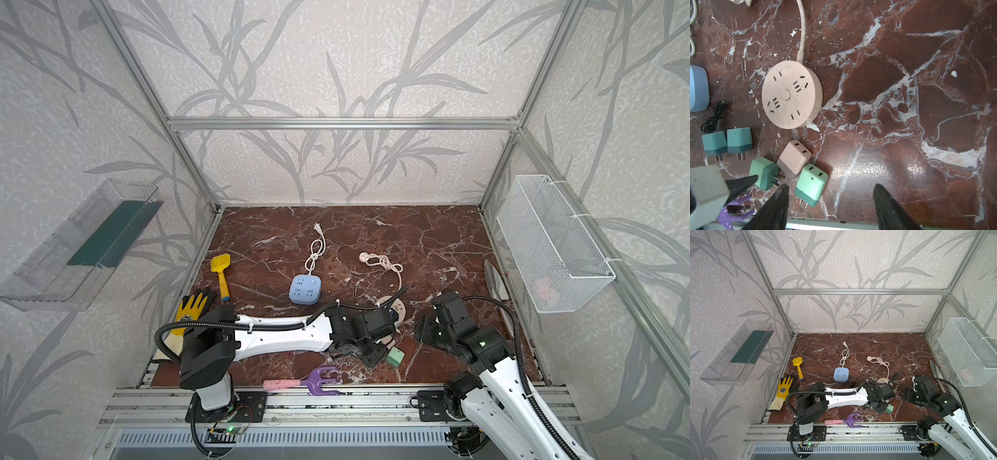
what is distance of the light green plug @ column 811, row 185 to the camera
[mm] Reply in plain English.
Answer:
That's 193 mm.
Where along the depth axis is pixel column 916, row 204, counting from the camera? [mm] Reply in plain English.
Answer:
Estimated at 186 mm.
is the round pink power strip @ column 791, row 94 further away than 300 mm from cam
Answer:
no
Depth of pixel column 798, row 68 from the viewer? [mm] Reply in plain English.
Answer:
189 mm.
